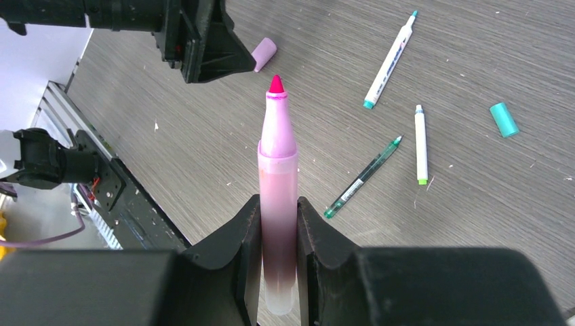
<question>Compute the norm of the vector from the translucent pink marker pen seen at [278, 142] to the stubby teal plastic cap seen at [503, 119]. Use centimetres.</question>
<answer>26.0 cm.</answer>
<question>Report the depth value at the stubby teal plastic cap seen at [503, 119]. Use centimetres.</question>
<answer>26.2 cm.</answer>
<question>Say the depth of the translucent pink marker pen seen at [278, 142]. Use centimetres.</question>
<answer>9.9 cm.</answer>
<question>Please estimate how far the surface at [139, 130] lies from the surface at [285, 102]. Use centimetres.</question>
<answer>50.4 cm.</answer>
